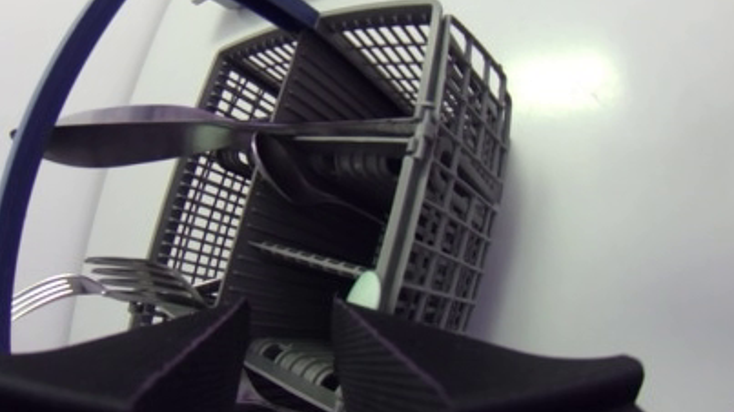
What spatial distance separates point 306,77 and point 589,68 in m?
0.176

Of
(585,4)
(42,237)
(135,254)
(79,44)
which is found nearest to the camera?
(79,44)

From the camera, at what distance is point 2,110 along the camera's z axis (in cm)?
42.8

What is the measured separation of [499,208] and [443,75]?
11.4 cm

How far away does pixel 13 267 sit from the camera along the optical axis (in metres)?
0.089

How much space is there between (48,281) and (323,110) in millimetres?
187

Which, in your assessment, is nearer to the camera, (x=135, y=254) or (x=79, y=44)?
(x=79, y=44)

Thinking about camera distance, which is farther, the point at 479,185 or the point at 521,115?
the point at 521,115

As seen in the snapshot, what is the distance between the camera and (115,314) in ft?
1.429

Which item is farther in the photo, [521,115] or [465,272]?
[521,115]

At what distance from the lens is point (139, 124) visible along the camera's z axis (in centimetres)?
13.5

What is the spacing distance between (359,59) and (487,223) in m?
0.105

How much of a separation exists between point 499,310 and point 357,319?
0.510 feet

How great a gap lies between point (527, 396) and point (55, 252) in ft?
2.272

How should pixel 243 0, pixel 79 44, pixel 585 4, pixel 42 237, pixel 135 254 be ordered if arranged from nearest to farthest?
1. pixel 79 44
2. pixel 243 0
3. pixel 585 4
4. pixel 135 254
5. pixel 42 237

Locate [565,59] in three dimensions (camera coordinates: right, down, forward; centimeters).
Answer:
(13.2, -9.2, 23.4)

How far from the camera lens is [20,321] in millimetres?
455

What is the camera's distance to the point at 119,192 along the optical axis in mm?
519

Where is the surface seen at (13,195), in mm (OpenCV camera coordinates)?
(-102, -3, 88)

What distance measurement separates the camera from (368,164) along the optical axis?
0.175m

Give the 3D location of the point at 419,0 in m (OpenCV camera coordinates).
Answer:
(0.024, -0.081, 0.151)

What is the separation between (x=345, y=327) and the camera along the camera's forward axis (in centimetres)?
9.8

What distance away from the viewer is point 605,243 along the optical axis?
197 millimetres
